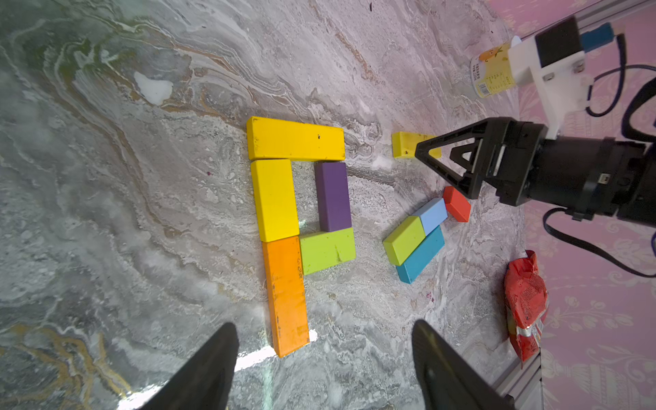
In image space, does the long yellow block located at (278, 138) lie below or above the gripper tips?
In the image, the long yellow block located at (278, 138) is above the gripper tips.
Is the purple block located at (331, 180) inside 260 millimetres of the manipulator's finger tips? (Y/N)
Y
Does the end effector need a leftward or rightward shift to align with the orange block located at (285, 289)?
Going by the photo, left.
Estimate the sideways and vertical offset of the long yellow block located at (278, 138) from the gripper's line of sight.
Roughly 37 millimetres left and 46 millimetres up.
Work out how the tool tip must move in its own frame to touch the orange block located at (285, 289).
Go 32 millimetres left, 56 millimetres down and 75 millimetres forward.
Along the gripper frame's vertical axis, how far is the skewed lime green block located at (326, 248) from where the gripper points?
It's 42 millimetres down in the gripper's frame.
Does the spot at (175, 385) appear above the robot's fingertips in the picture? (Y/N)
N.
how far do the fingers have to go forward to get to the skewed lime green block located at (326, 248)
It's 107 millimetres.
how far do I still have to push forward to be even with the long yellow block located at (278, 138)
Still 127 millimetres.
